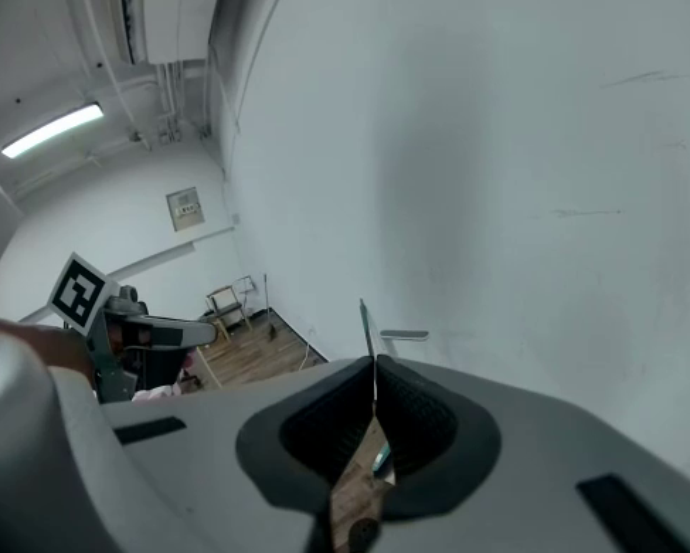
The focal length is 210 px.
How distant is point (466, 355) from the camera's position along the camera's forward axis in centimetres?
47.6

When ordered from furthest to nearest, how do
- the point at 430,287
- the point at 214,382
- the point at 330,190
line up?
the point at 214,382 > the point at 330,190 > the point at 430,287

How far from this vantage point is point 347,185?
0.60 metres

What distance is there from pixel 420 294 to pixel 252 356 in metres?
2.21

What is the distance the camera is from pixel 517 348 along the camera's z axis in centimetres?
34.8

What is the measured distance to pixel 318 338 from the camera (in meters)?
1.61

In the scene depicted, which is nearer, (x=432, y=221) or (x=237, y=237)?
(x=432, y=221)

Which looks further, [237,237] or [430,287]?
[237,237]

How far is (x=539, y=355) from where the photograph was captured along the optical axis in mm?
311

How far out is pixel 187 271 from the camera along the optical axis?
2.81 meters

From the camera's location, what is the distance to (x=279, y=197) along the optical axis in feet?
3.73

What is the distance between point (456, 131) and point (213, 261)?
345.2 centimetres

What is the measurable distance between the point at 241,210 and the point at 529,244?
2.76 meters

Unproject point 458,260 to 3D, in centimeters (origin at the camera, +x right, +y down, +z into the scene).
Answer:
(23.1, -3.0, 39.7)

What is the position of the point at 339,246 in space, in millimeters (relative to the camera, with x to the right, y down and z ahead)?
(-22, -111, 784)

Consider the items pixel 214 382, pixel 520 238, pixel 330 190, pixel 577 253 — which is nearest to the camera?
pixel 577 253

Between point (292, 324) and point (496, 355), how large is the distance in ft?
6.83

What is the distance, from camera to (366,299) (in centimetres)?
77.6

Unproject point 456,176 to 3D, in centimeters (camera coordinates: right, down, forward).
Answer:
(20.0, -18.0, 32.6)

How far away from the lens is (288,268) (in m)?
1.52

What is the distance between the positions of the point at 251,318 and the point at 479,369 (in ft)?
11.21

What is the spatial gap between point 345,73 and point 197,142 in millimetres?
3468

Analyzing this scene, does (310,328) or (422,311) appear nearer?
(422,311)
